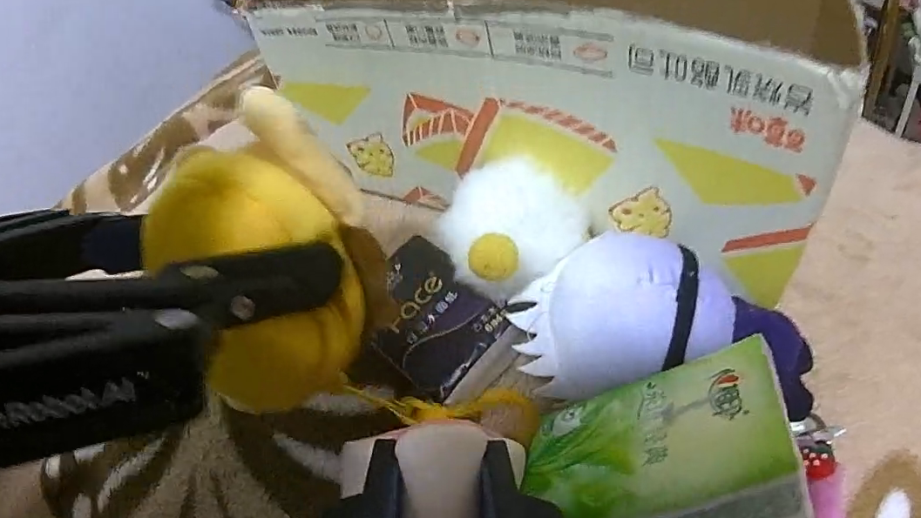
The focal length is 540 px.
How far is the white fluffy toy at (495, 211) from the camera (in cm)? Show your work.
True size ~ 4.6 cm
Edge pixels: (464, 175), (547, 272)
Size in the image = sqrt((547 - 464)**2 + (272 - 175)**2) = 128 px
Depth = focal length * true size / size in the image = 540 * 4.6 / 128 = 19.4 cm
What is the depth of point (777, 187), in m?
0.144
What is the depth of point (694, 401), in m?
0.124
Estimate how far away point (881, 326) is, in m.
0.173
